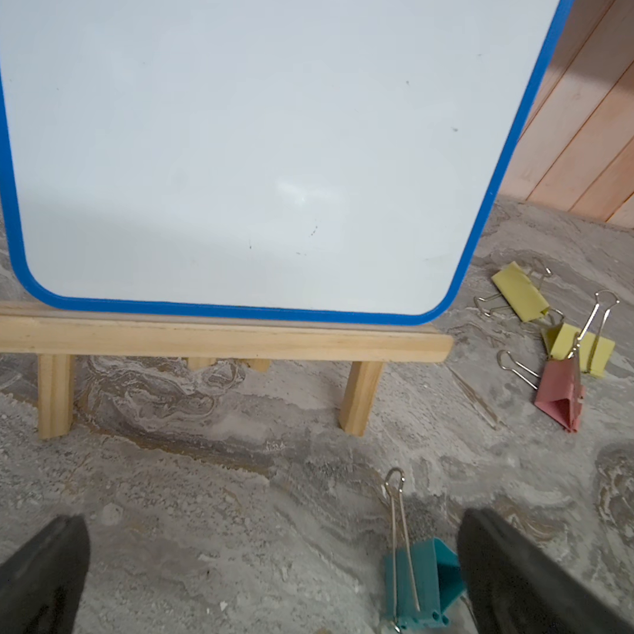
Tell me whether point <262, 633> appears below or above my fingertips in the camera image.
below
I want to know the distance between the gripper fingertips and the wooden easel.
129mm
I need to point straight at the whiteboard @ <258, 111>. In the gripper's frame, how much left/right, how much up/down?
6mm to the left and 81mm up
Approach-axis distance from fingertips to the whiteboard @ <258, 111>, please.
100mm
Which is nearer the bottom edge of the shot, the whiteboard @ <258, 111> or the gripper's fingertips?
the gripper's fingertips
